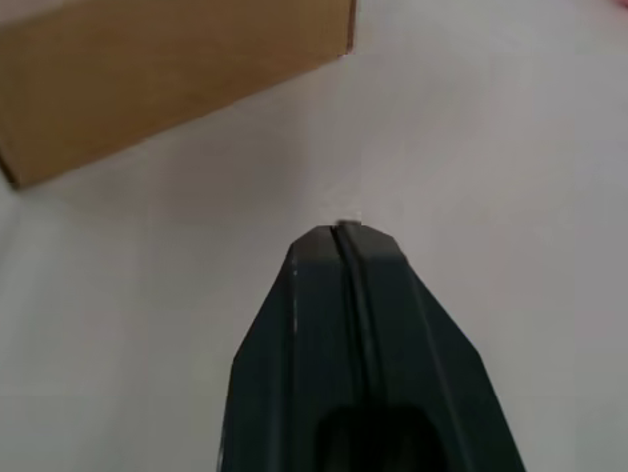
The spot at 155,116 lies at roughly 8.2 in from the camera.
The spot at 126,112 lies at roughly 7.8 in from the camera.
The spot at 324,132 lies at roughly 8.4 in from the camera.
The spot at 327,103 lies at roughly 8.9 in from the camera.
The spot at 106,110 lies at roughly 7.6 in from the camera.
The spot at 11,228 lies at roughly 7.2 in from the camera.
